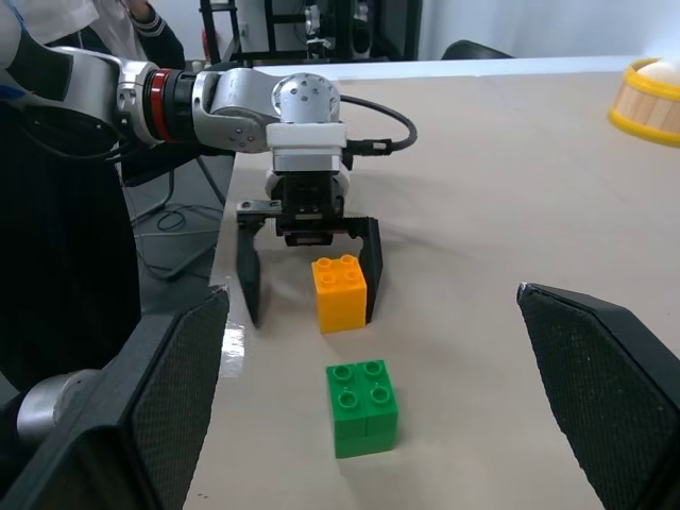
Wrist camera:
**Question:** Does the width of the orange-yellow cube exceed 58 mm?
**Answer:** no

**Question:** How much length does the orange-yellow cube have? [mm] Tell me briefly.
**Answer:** Probably 45 mm.

